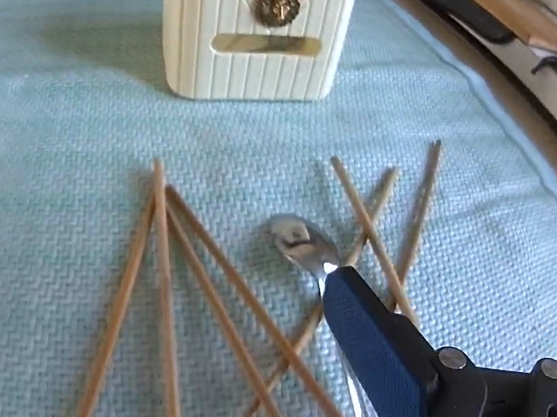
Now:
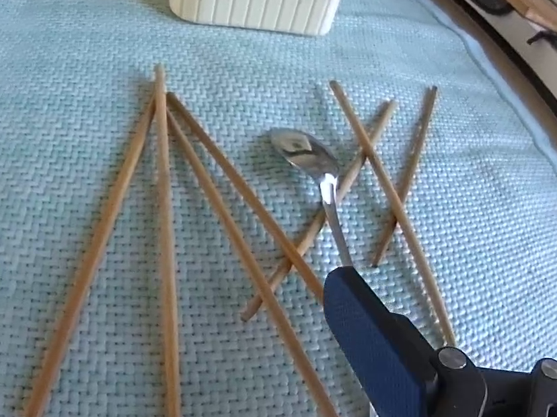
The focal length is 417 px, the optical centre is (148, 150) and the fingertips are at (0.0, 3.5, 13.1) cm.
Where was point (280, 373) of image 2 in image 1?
out of view
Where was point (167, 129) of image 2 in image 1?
[167, 227]
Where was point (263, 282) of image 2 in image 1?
[260, 384]
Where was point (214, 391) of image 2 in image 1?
out of view
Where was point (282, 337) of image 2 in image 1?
out of view
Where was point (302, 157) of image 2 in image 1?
[301, 248]
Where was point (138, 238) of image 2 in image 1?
[143, 344]
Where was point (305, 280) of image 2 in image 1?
[302, 377]
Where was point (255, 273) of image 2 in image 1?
[253, 376]
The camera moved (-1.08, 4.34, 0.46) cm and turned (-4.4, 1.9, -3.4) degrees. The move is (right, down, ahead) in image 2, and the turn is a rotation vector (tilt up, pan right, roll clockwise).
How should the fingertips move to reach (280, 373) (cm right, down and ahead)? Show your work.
In image 1: out of view, so can't triangulate
Estimated depth ≈ 16.2 cm
Right of the camera ≈ 6.0 cm
Down from the camera ≈ 10.1 cm
Offset = (right, down, depth) − fingertips = (6.0, 10.1, 16.2) − (0.0, 3.5, 13.1) = (6.0, 6.6, 3.1) cm
Between the fingers? no
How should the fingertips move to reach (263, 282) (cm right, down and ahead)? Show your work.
In image 1: (260, 384)
Lens distortion: too large to triangulate
Estimated depth ≈ 18.5 cm
Right of the camera ≈ 5.5 cm
Down from the camera ≈ 6.2 cm
Offset = (right, down, depth) − fingertips = (5.5, 6.2, 18.5) − (0.0, 3.5, 13.1) = (5.5, 2.7, 5.4) cm
Between the fingers? no
